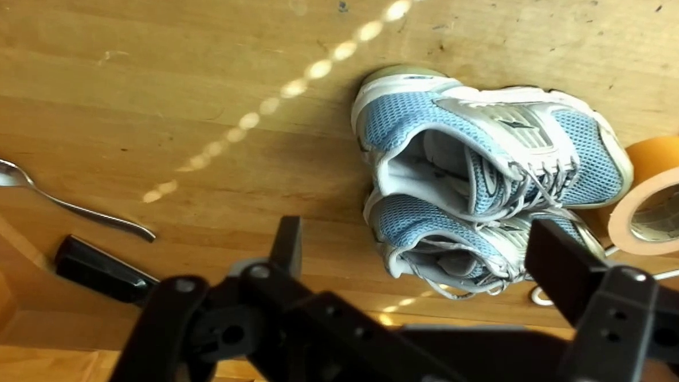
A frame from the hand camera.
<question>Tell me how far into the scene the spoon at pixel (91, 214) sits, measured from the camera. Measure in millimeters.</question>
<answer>477mm</answer>
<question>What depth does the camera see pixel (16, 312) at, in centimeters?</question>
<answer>56.7cm</answer>
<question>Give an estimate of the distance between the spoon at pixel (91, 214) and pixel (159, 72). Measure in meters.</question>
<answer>0.205m</answer>
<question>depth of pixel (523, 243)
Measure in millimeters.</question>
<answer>403mm</answer>
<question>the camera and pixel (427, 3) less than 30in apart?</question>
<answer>yes</answer>
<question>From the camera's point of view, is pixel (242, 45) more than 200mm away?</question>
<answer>yes</answer>
